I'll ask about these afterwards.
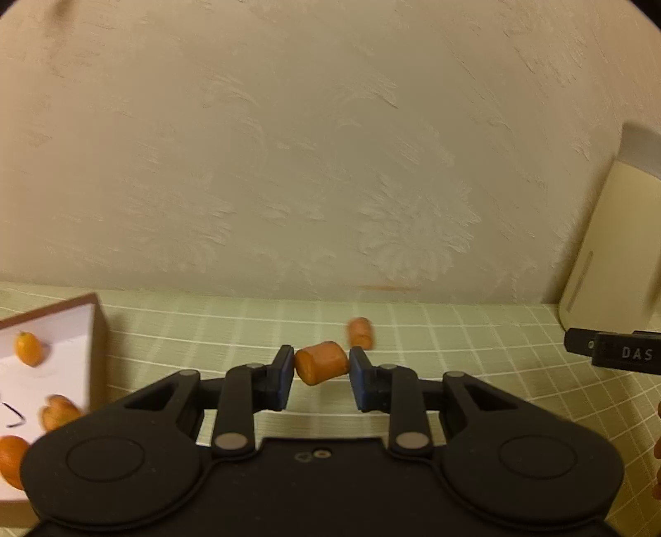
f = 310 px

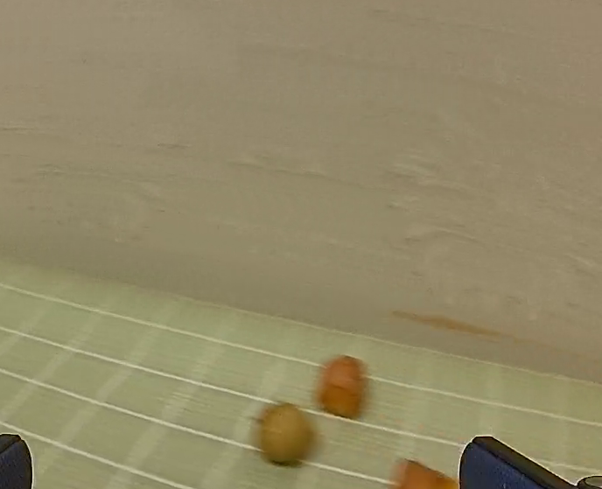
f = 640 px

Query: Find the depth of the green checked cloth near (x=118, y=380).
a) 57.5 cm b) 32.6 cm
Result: b)
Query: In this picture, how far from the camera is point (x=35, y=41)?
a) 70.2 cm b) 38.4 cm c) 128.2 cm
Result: b)
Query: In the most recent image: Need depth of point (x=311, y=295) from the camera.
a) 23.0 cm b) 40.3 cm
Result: b)
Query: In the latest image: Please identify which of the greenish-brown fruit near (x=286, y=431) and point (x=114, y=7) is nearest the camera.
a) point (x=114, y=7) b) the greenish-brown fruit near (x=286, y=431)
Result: b)
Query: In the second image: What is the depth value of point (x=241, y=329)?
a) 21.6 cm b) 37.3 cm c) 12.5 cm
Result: b)
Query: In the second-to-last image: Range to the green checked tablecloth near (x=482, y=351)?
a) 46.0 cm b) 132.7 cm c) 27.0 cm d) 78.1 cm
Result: c)
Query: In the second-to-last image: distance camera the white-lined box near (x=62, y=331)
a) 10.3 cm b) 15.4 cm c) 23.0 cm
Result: c)
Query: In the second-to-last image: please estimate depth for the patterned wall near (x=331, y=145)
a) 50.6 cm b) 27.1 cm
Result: b)
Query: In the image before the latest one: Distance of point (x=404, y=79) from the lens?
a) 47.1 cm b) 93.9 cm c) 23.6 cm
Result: c)
